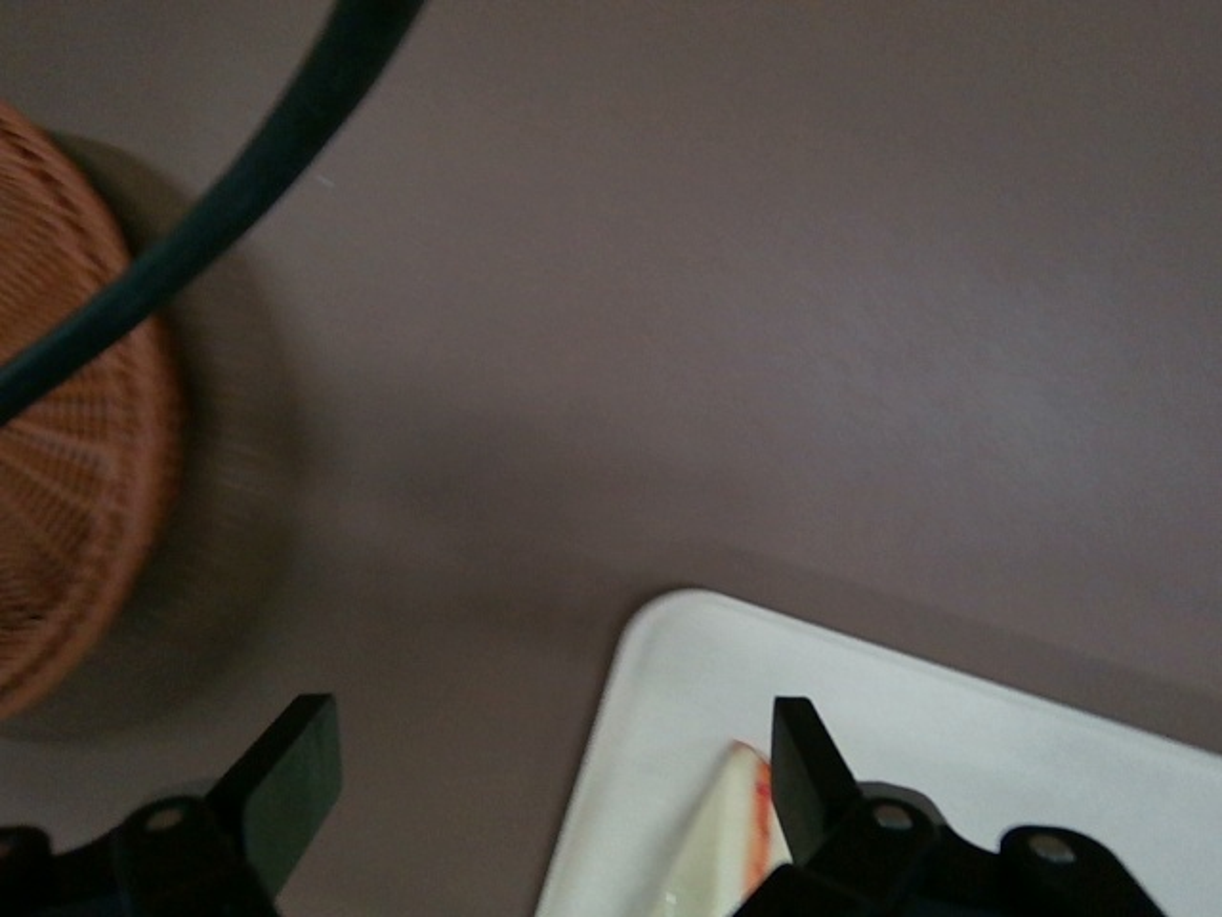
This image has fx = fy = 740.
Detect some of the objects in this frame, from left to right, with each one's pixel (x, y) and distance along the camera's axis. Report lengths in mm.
brown wicker basket: [88, 472], 341 mm
white tray: [694, 673], 321 mm
white and red object: [734, 839], 325 mm

